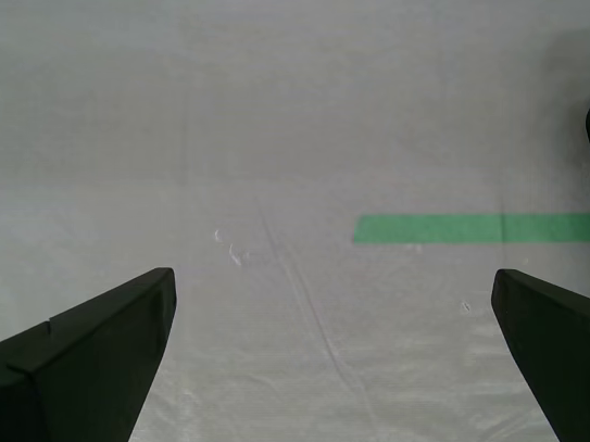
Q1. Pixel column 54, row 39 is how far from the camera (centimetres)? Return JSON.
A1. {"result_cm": 29.9}

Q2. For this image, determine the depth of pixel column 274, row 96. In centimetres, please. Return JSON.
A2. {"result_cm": 28.8}

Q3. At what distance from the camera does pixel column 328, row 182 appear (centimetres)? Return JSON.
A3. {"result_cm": 27.9}

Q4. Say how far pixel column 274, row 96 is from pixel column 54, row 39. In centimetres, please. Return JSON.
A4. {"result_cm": 16.4}

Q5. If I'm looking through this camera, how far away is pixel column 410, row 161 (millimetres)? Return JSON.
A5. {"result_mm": 280}

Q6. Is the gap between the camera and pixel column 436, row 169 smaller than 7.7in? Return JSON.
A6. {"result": false}

